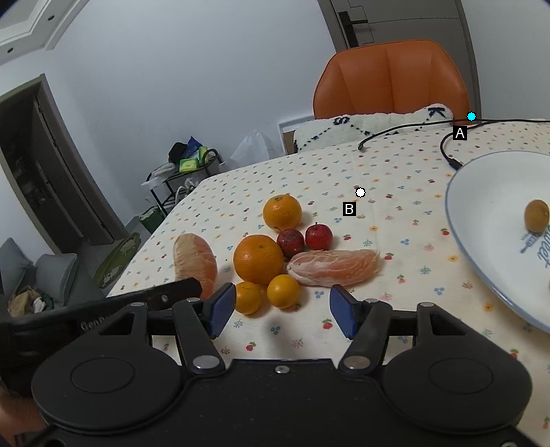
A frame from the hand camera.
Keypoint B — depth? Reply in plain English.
By my estimate, keypoint B is 0.27 meters from the camera.
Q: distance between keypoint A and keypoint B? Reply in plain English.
From keypoint A to keypoint B it is 1.62 meters.
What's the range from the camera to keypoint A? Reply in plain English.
From the viewpoint of this photo, keypoint A is 1.21 meters away.
